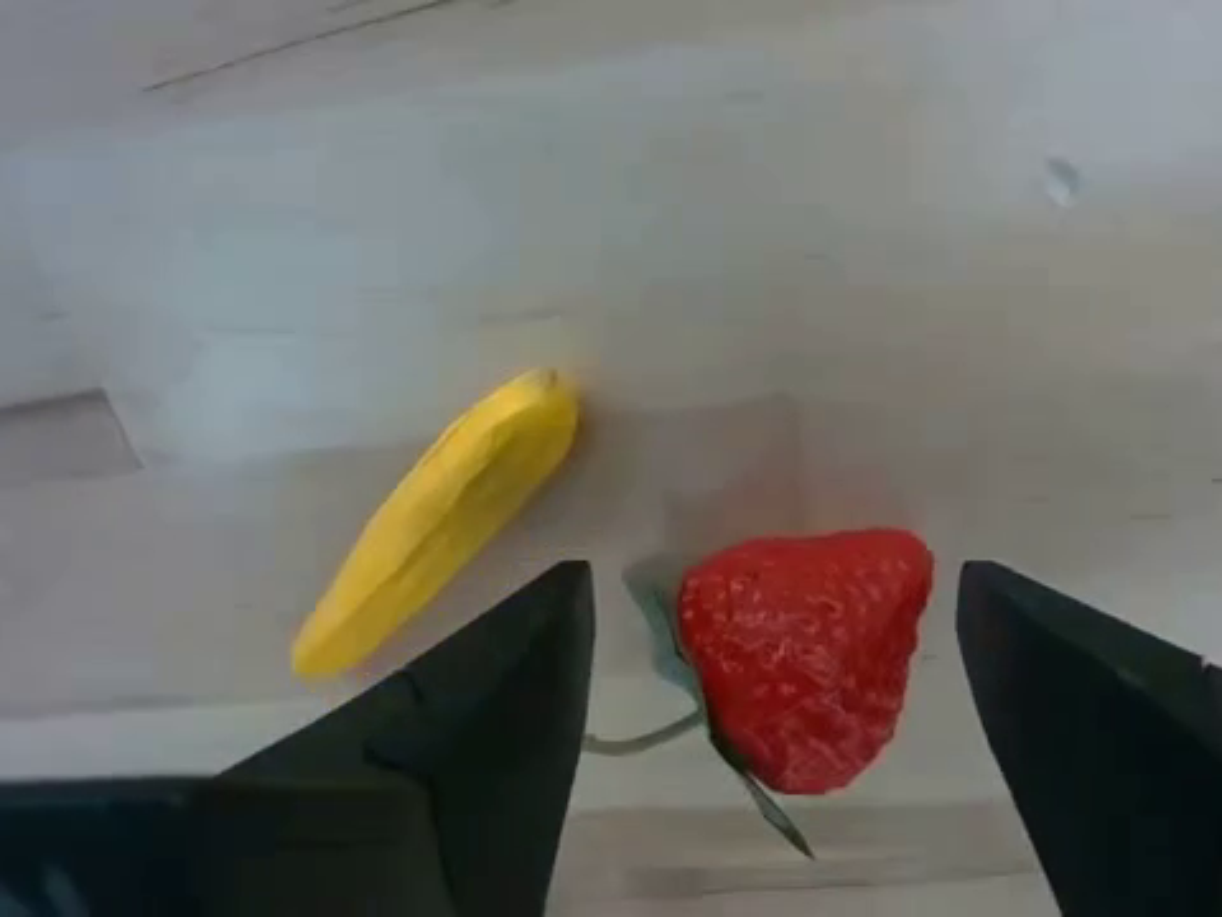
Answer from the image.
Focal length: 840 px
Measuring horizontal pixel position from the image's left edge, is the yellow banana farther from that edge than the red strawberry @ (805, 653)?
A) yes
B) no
B
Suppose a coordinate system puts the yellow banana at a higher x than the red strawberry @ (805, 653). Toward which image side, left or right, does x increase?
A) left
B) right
A
